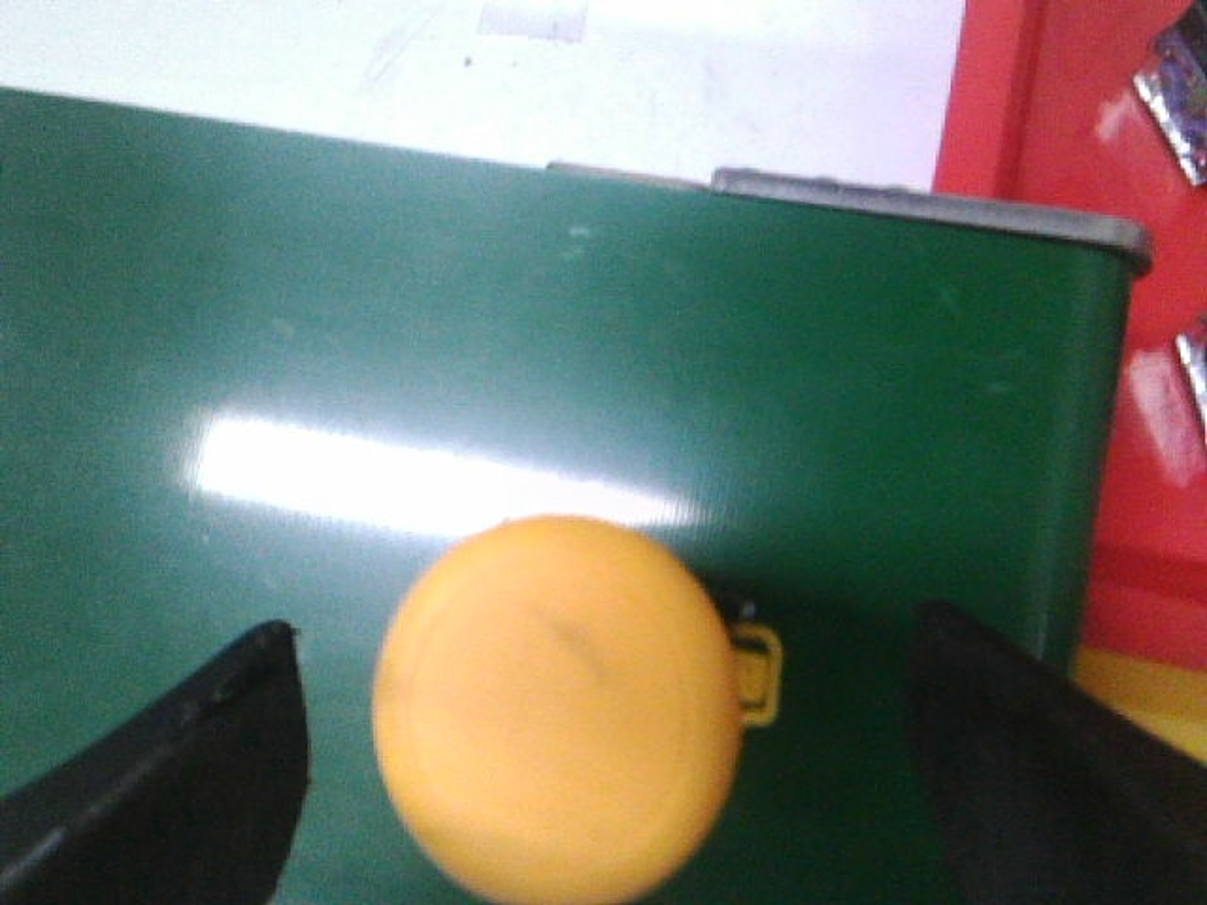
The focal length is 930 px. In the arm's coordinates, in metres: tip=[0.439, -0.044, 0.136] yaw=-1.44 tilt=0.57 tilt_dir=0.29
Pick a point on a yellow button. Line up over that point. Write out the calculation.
Yellow button: pixel (559, 715)
Going straight down, the gripper lands at: (621, 685)
Offset right in the image ≈ -0.004 m
Offset up in the image ≈ -0.001 m
Image right, in the arm's axes = (cos(yaw), sin(yaw)) = (cos(-1.44), sin(-1.44)) = (0.130, -0.991)
Image up, in the arm's axes = (-sin(yaw), cos(yaw)) = (0.991, 0.130)
Move = offset right × image right + offset up × image up = -0.004 × (0.130, -0.991) + (-0.001) × (0.991, 0.130) = (-0.002, 0.004) m
New position = tip + move = (0.439, -0.044) + (-0.002, 0.004) = (0.437, -0.040) m
Length of the move = √((-0.002)² + 0.004²) = 0.004 m
Lined up before the move (within 0.02 m)? 0.004 < 0.02, so yes
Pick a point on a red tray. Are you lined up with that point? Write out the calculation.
Red tray: pixel (1049, 127)
Going straight down, the gripper lands at: (621, 685)
Offset right in the image ≈ 0.103 m
Offset up in the image ≈ 0.131 m
Image right, in the arm's axes = (cos(yaw), sin(yaw)) = (cos(-1.44), sin(-1.44)) = (0.130, -0.991)
Image up, in the arm's axes = (-sin(yaw), cos(yaw)) = (0.991, 0.130)
Move = offset right × image right + offset up × image up = 0.103 × (0.130, -0.991) + 0.131 × (0.991, 0.130) = (0.143, -0.085) m
New position = tip + move = (0.439, -0.044) + (0.143, -0.085) = (0.582, -0.129) m
Length of the move = √(0.143² + (-0.085)²) = 0.166 m
Lined up (within 0.02 m)? 0.166 ≥ 0.02, so no
